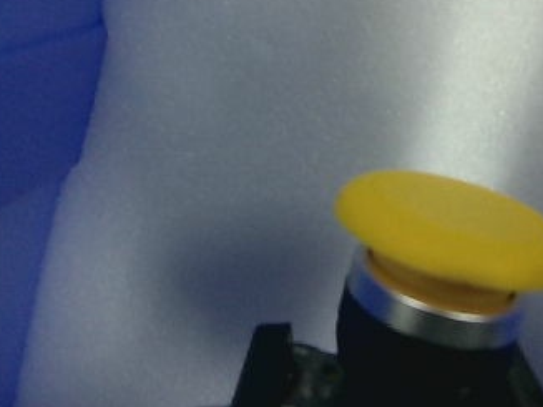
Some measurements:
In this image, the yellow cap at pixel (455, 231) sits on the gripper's right.
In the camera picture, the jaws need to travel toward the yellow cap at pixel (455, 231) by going up.
